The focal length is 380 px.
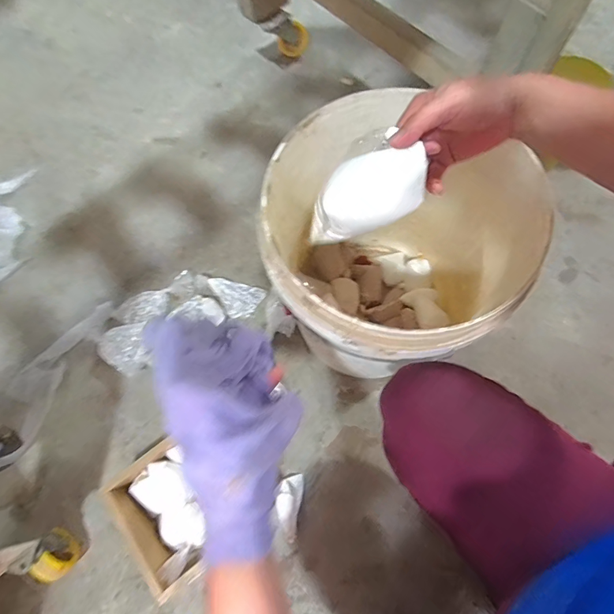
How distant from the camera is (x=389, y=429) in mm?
433

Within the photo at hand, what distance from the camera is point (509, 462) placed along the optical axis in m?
0.38

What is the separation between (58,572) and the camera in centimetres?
56.6

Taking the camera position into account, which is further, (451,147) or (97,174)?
(97,174)

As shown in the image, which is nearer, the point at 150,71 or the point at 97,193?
the point at 97,193

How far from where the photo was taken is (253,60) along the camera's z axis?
983 mm

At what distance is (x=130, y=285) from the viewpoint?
2.587 feet

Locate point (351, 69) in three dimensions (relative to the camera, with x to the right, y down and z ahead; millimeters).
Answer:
(109, -588, 952)

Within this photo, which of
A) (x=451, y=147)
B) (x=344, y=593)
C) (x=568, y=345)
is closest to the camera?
(x=451, y=147)

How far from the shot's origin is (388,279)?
2.443ft

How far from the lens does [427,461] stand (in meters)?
0.40

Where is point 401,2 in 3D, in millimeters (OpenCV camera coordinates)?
(274, -880, 1111)

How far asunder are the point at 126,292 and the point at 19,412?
28.2 centimetres

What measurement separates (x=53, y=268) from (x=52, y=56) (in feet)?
2.03

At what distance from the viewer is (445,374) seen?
1.372ft

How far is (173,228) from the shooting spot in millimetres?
823

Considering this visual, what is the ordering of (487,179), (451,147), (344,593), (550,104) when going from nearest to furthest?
1. (550,104)
2. (451,147)
3. (487,179)
4. (344,593)

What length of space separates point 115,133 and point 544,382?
1.06m

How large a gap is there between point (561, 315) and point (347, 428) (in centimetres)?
45.8

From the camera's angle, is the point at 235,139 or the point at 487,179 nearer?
the point at 487,179

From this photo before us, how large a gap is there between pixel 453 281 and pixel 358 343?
0.34m

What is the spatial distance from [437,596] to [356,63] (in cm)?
110.0

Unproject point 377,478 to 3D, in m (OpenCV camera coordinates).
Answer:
(0.119, 0.289, 0.649)
